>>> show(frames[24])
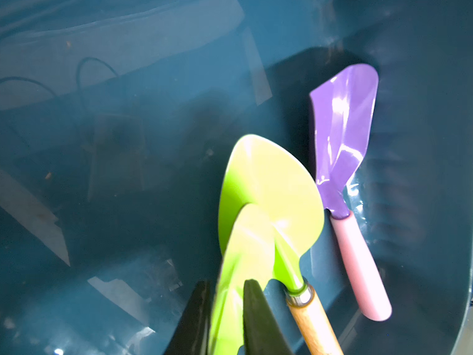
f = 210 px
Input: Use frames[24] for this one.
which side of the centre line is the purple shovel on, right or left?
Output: Right
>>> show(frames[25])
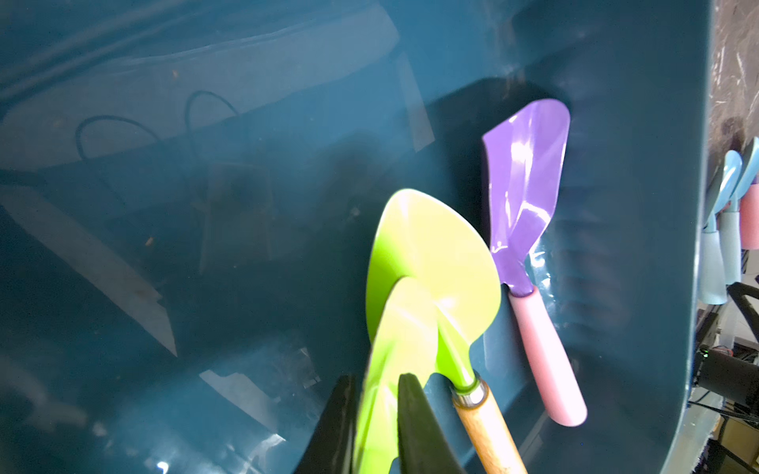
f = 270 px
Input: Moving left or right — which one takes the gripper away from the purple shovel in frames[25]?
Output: Left
